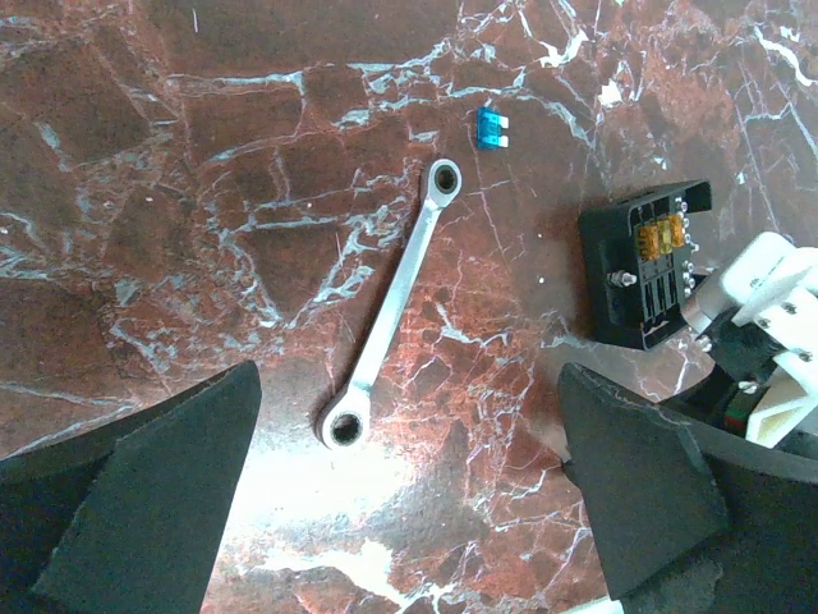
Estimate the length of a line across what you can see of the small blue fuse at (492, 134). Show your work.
Actual size ~ 1.8 cm
Edges: (492, 110), (492, 149)
Apparent size = 149 - 110 = 39 px
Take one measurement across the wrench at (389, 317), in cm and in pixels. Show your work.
Actual size ~ 13.7 cm
Edges: (333, 449), (456, 165)
Apparent size = sqrt((456 - 333)**2 + (449 - 165)**2) = 309 px
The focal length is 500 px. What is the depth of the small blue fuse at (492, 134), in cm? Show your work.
Depth = focal length * actual size / apparent size = 500 * 1.8 / 39 = 23.1 cm
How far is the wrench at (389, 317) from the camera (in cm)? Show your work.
Depth = focal length * actual size / apparent size = 500 * 13.7 / 309 = 22.2 cm
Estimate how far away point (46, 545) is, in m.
0.06
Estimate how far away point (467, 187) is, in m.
0.24
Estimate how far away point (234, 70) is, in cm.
18.1
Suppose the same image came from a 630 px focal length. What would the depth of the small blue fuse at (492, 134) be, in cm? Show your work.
Depth = focal length * actual size / apparent size = 630 * 1.8 / 39 = 29.1 cm
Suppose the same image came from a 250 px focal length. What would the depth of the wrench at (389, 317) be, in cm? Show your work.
Depth = focal length * actual size / apparent size = 250 * 13.7 / 309 = 11.1 cm
